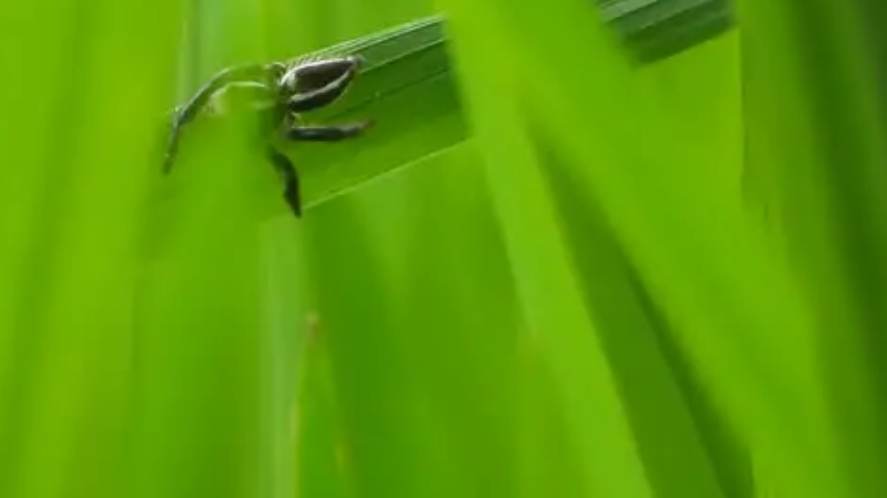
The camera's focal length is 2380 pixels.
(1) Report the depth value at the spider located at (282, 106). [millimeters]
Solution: 134 mm from the camera.
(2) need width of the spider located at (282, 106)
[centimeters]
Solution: Roughly 0.9 cm.
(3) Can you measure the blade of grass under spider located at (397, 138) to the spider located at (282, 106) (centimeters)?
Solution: Approximately 0.8 cm.
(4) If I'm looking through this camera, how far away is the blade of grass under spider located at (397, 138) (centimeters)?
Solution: Maybe 13.8 cm.
